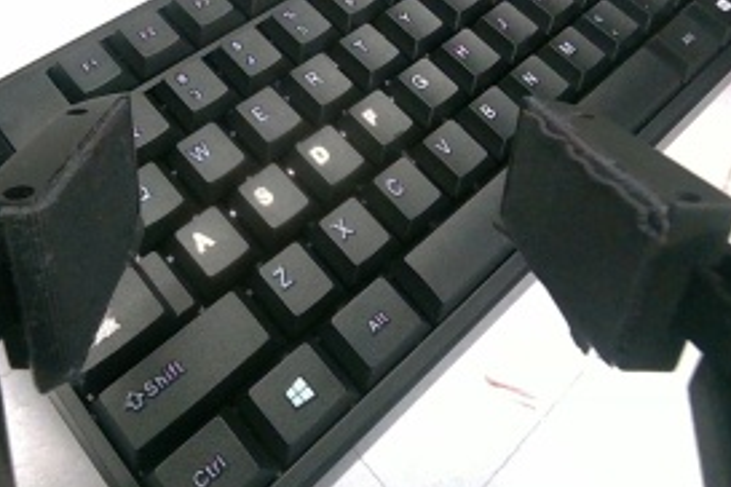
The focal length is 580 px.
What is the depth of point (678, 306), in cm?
7.6
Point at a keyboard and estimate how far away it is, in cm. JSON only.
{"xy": [328, 70], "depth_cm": 16.1}
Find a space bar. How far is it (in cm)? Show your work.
Position in the image: (461, 250)
Edges: (446, 225), (491, 270)
Size in the image = √((491 − 446)² + (270 − 225)²) = 64 px
Physical size ≈ 1.5 cm
Depth = focal length × physical size / size in the image = 580 × 1.5 / 64 = 13.6 cm
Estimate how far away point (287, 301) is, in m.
0.131
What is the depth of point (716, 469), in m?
0.065
